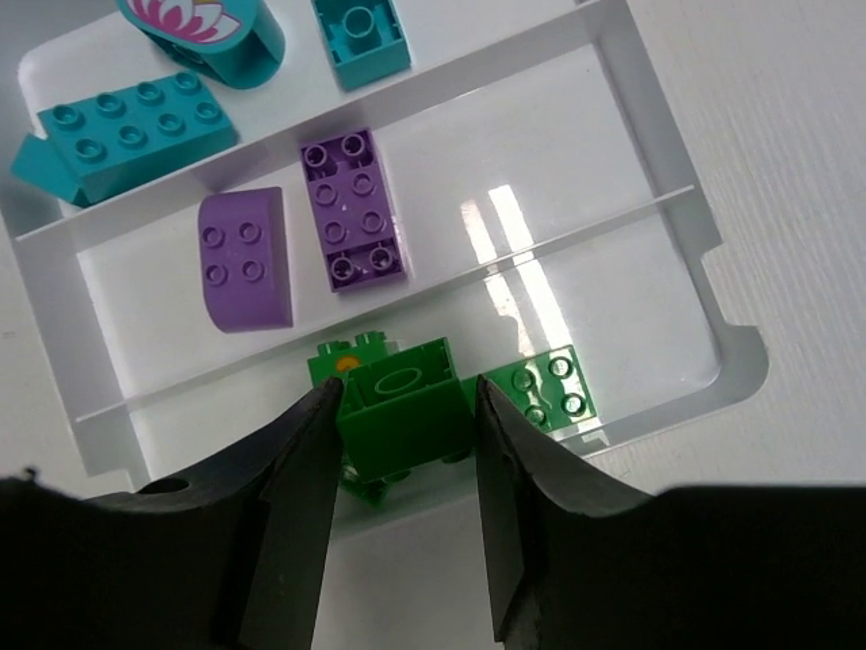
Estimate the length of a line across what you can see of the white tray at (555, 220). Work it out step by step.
Physical size ~ 27.6 cm
Edges: (18, 256), (706, 206)
Size in the image = sqrt((706 - 18)**2 + (256 - 206)**2) = 690 px
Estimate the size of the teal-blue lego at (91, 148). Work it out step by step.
Physical size ~ 8.7 cm
Edges: (20, 177), (214, 99)
Size in the image = sqrt((214 - 20)**2 + (177 - 99)**2) = 209 px
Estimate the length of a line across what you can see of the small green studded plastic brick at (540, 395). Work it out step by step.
Physical size ~ 3.1 cm
Edges: (529, 359), (552, 430)
Size in the image = sqrt((552 - 529)**2 + (430 - 359)**2) = 75 px
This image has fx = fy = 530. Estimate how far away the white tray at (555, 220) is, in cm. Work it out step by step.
Distance from the camera = focal length * physical size / size in the image = 530 * 27.6 / 690 = 21.2 cm
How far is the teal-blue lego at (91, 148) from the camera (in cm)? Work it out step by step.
Distance from the camera = focal length * physical size / size in the image = 530 * 8.7 / 209 = 22.1 cm
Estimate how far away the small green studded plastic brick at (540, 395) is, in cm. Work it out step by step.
Distance from the camera = focal length * physical size / size in the image = 530 * 3.1 / 75 = 21.9 cm
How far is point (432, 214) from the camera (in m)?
0.23
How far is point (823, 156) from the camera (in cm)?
22.2
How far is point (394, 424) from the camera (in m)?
0.13
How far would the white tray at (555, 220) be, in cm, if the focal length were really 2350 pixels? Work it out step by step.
Distance from the camera = focal length * physical size / size in the image = 2350 * 27.6 / 690 = 94.0 cm
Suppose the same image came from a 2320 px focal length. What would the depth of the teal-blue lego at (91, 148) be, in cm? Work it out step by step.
Distance from the camera = focal length * physical size / size in the image = 2320 * 8.7 / 209 = 96.6 cm
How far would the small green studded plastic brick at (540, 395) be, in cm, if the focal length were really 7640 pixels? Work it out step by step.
Distance from the camera = focal length * physical size / size in the image = 7640 * 3.1 / 75 = 315.8 cm
